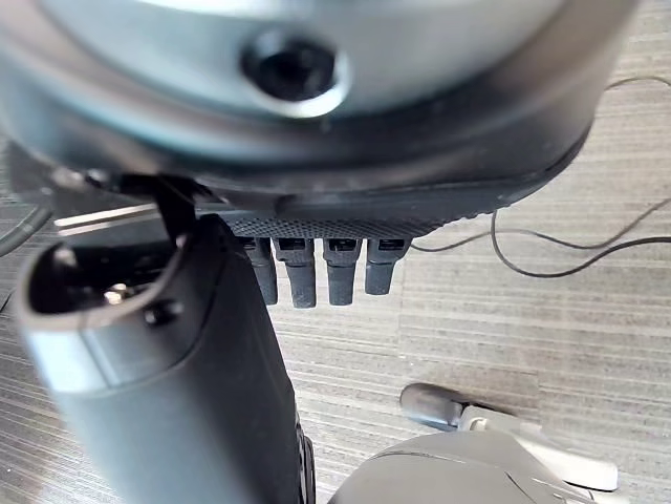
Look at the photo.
Q: Say how far the spot at pixel 531,378 is from the spot at pixel 476,228. I need it in cm. Return JSON.
A: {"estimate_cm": 28.6}
Q: Depth-wise, the spot at pixel 457,386 or the spot at pixel 278,401: which comes first? Return JSON.
A: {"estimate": "spot at pixel 278,401"}
Q: Taking depth into account, what's the distance between the spot at pixel 564,142 and the spot at pixel 653,411, in cm? Return JSON.
A: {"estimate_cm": 68.2}
